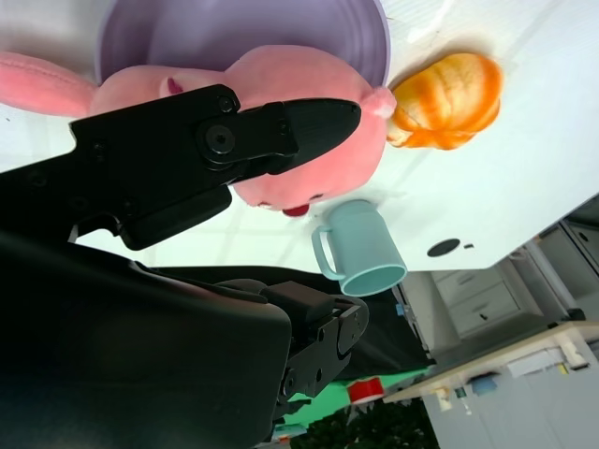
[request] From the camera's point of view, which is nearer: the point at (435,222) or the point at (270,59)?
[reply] point at (270,59)
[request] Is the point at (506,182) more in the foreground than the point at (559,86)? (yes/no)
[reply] no
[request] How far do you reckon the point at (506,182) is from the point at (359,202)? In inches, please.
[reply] 8.1
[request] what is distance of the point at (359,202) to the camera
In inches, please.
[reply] 17.4
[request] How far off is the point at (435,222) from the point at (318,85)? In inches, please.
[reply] 15.2
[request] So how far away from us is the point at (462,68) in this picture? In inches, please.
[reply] 10.9
